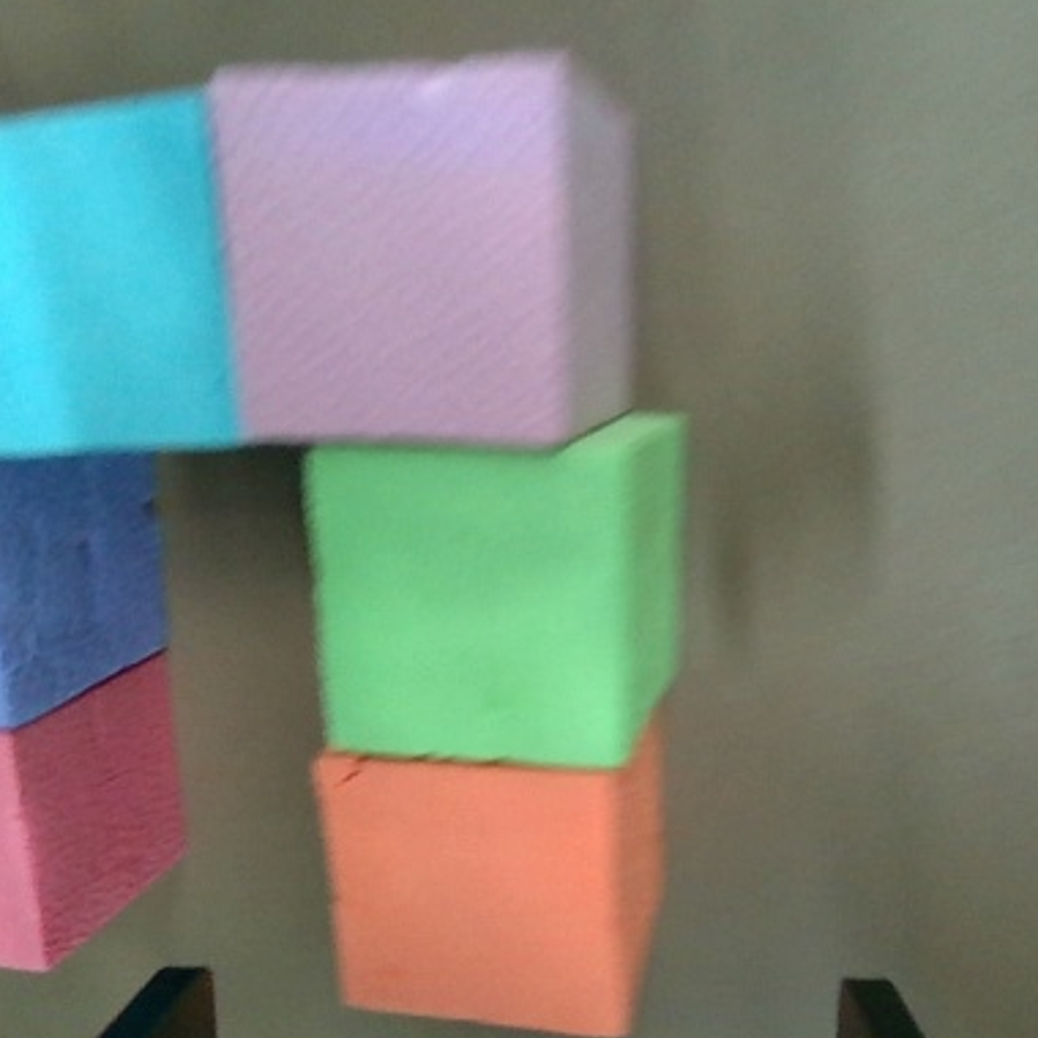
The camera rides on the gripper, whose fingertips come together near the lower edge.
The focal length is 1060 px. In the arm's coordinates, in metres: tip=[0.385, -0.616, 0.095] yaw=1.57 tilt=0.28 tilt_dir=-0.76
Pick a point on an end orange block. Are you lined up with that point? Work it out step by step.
End orange block: pixel (493, 880)
Where the gripper would land: (586, 888)
Offset right in the image ≈ -0.018 m
Offset up in the image ≈ 0.000 m
Image right, in the arm's axes = (cos(yaw), sin(yaw)) = (cos(1.57), sin(1.57)) = (0.001, 1.000)
Image up, in the arm's axes = (-sin(yaw), cos(yaw)) = (-1.000, 0.001)
Move = offset right * image right + offset up * image up = -0.018 * (0.001, 1.000) + 0.000 * (-1.000, 0.001) = (0.000, -0.018) m
Goal = tip + move = (0.385, -0.616) + (0.000, -0.018) = (0.385, -0.634) m
Length of the move = sqrt(0.000^2 + (-0.018)^2) = 0.018 m
Lined up (within 0.02 m)? 0.018 < 0.02, so yes
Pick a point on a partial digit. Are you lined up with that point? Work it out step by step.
Partial digit: pixel (80, 307)
Where the gripper would land: (586, 888)
Offset right in the image ≈ -0.089 m
Offset up in the image ≈ 0.111 m
Image right, in the arm's axes = (cos(yaw), sin(yaw)) = (cos(1.57), sin(1.57)) = (0.001, 1.000)
Image up, in the arm's axes = (-sin(yaw), cos(yaw)) = (-1.000, 0.001)
Move = offset right * image right + offset up * image up = -0.089 * (0.001, 1.000) + 0.111 * (-1.000, 0.001) = (-0.111, -0.089) m
Goal = tip + move = (0.385, -0.616) + (-0.111, -0.089) = (0.274, -0.705) m
Length of the move = sqrt((-0.111)^2 + (-0.089)^2) = 0.142 m
Lined up (within 0.02 m)? 0.142 >= 0.02, so no
